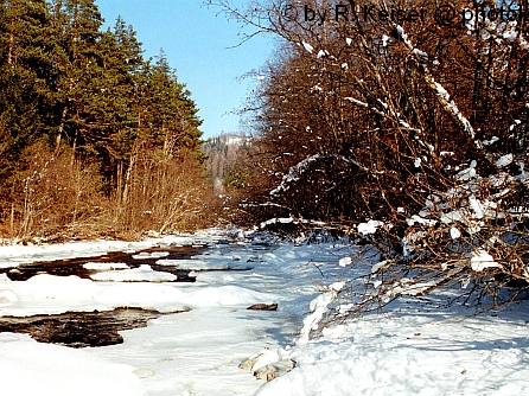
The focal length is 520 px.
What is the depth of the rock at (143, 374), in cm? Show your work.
Edge pixels: (133, 373), (154, 372)
True size ≈ 23.8 cm
Size in pixels = √((154 - 133)² + (373 - 372)²) = 21 px
Depth = focal length · true size / size in pixels = 520 · 23.8 / 21 = 589.3 cm
